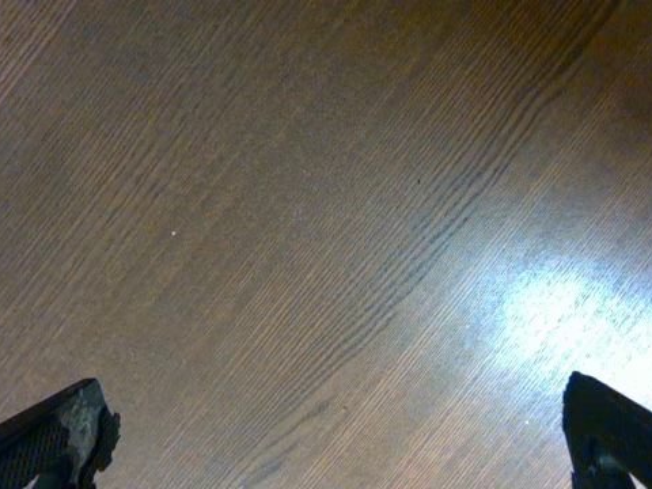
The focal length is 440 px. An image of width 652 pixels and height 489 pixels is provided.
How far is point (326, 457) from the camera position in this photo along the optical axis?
0.989ft

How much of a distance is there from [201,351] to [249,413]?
53 millimetres

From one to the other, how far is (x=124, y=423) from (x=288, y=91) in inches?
9.35

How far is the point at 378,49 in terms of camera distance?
0.282 m

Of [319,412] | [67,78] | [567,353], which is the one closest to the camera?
[67,78]

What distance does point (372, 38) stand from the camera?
281 millimetres

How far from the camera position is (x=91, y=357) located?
27.5 cm

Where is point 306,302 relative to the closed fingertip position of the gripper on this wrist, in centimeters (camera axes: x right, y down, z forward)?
(-1.1, 0.3, 19.5)

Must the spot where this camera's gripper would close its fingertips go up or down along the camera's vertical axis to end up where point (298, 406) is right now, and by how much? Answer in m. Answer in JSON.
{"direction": "down", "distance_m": 0.074}

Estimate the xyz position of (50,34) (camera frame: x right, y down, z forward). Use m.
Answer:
(-0.163, -0.125, 0.256)

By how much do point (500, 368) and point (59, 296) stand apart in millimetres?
298

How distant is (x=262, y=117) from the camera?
0.906 ft

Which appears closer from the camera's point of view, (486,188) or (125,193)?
(125,193)

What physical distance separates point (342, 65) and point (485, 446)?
0.281m

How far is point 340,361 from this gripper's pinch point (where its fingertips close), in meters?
0.207

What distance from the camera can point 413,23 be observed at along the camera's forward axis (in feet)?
0.931

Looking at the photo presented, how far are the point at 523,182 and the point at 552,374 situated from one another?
0.458 ft

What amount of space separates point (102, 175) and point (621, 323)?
0.371m

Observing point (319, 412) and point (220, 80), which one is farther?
point (319, 412)

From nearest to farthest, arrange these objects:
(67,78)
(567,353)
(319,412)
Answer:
1. (67,78)
2. (319,412)
3. (567,353)

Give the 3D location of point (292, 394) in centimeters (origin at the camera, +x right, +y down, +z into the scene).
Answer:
(-2.2, 10.0, 29.4)

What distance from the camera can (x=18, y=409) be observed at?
0.890ft

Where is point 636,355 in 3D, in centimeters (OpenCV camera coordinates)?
(22.9, 8.2, 32.7)

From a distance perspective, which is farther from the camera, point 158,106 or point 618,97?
point 618,97

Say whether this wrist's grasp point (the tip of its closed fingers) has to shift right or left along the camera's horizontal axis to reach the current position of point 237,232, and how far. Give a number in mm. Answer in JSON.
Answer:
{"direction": "left", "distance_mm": 55}

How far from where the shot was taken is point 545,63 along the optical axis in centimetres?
29.8

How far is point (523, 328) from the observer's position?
31.2 cm
